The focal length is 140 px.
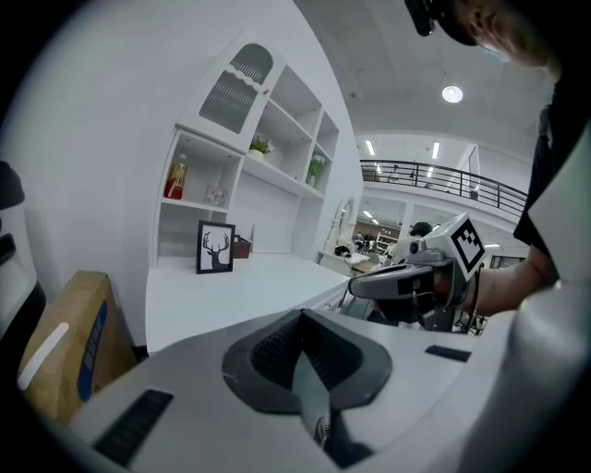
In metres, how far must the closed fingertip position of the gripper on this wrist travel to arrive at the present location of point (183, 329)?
0.320

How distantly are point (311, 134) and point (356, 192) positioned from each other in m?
1.669

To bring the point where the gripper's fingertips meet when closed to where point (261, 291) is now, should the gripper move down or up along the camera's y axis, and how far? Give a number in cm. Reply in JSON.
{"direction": "down", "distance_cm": 14.2}

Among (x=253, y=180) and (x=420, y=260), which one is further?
(x=253, y=180)

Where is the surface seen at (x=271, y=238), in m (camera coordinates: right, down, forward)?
(-0.206, -0.003, 1.044)

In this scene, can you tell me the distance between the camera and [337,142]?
3.261 feet

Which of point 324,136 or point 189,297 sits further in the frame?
point 324,136

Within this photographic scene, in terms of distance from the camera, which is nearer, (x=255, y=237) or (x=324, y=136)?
(x=255, y=237)

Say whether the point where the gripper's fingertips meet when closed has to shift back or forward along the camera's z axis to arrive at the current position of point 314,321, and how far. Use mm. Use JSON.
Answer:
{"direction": "back", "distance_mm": 21}

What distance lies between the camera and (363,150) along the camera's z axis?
4.337m

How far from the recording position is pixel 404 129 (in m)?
3.017

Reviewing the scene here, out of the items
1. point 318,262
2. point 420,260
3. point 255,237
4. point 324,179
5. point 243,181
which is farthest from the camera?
point 318,262

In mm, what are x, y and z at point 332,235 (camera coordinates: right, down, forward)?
(464, -56, 1833)

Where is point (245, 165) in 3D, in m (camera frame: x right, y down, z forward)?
(-0.279, -0.387, 0.659)

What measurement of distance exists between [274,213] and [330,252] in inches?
36.58

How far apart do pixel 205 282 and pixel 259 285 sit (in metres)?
0.207

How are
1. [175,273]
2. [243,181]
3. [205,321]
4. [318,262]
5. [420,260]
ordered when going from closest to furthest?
[420,260], [205,321], [175,273], [243,181], [318,262]

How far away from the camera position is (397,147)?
3.569 meters

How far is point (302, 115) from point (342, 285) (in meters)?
1.260

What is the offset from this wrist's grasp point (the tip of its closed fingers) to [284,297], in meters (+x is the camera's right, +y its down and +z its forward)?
(-0.057, 0.164, 0.383)

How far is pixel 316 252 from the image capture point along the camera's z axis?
5.460 ft

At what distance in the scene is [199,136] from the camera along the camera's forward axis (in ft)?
1.204

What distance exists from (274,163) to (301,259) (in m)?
0.747

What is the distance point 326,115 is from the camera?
83.0cm

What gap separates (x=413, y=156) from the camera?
336.3 centimetres

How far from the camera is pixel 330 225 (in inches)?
69.22

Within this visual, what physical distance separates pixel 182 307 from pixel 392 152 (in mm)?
5794
